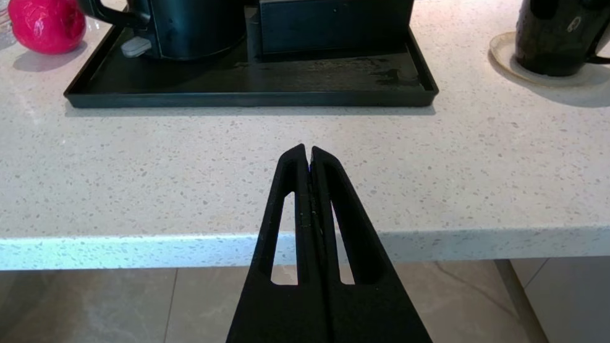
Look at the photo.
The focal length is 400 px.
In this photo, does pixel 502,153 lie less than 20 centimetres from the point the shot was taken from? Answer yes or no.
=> No
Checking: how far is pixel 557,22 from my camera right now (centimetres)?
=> I'd estimate 38.7 centimetres.
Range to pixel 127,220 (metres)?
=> Looks like 0.281 metres.
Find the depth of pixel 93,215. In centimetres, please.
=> Approximately 28.4 centimetres.
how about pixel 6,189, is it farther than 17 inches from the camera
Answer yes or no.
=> No
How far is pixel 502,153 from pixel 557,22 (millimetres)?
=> Looks like 148 millimetres.
